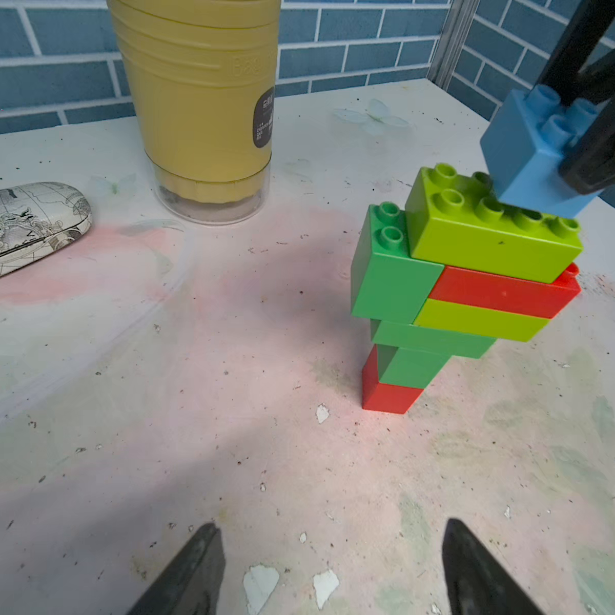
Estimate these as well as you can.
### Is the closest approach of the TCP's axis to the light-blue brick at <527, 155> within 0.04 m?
Nope.

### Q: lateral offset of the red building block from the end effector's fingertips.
Right: 0.055 m.

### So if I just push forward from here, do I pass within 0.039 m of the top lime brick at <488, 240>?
Nope.

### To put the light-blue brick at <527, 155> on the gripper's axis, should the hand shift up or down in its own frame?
Up.

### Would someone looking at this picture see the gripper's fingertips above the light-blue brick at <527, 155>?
Nope.

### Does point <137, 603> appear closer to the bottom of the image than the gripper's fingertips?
Yep.

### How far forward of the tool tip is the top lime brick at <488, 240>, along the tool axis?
0.064 m.

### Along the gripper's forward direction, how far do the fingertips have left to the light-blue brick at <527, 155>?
0.049 m.

